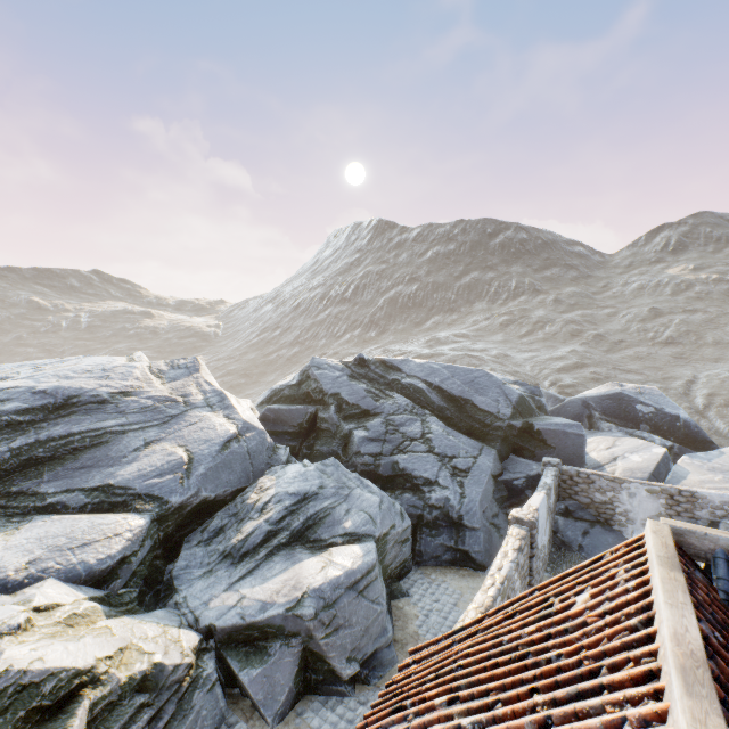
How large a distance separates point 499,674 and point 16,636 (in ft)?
24.3

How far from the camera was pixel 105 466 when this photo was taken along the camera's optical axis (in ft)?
38.6

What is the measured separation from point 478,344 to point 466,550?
1954 inches

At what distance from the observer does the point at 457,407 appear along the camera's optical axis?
1894cm

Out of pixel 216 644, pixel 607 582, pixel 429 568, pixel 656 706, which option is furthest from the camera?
pixel 429 568

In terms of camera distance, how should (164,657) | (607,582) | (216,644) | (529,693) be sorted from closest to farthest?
(529,693), (607,582), (164,657), (216,644)

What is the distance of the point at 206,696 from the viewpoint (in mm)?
7527

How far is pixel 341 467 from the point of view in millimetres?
13906

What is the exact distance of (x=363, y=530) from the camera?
10.9m

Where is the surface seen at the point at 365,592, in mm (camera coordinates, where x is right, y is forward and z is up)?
(15, 9336, -5850)

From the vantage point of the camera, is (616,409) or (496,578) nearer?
(496,578)

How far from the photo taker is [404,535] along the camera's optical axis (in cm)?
1228

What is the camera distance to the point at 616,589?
3590mm

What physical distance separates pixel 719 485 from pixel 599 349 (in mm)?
42333

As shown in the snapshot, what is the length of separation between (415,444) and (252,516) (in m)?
7.31

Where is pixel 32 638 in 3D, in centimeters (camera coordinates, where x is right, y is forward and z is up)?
(-550, 604, -454)

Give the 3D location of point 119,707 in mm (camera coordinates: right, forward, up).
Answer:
(-4167, 6188, -5830)

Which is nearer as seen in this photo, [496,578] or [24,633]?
[24,633]

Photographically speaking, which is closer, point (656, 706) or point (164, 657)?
point (656, 706)

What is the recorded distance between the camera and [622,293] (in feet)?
239

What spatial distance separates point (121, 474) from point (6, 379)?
8611mm

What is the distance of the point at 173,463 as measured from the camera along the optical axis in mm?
11977

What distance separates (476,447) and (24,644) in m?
14.6
